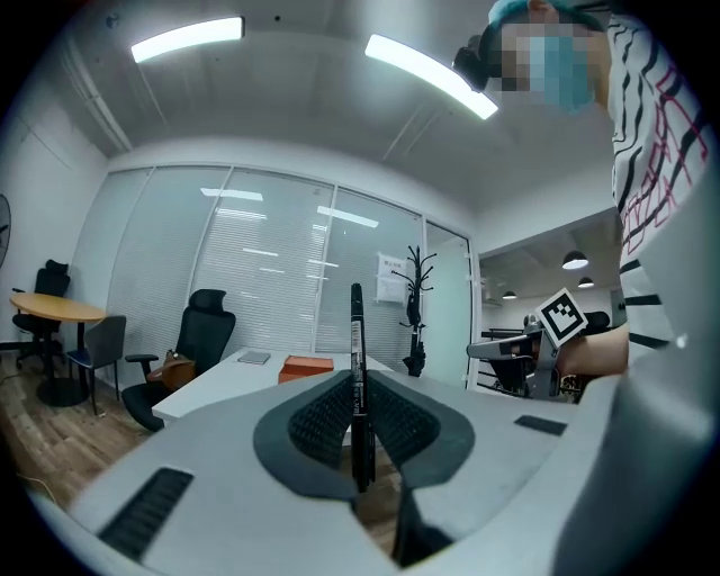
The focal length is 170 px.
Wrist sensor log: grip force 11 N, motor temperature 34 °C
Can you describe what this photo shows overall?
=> A gripper holds a black marker upright between its dark, textured fingers in a bright office. Behind it are a white desk with an orange-red box, a black office chair with a brown bag, a round wooden table and a coat stand. A person in a face mask and a striped top is at the right, with their face blurred out.
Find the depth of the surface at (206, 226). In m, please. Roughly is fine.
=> It's roughly 1.2m from the lens.
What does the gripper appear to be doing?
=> Holding a marker upright
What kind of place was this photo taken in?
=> It was taken in an office with glass partition walls and a wood-look floor.
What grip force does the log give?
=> 11 N
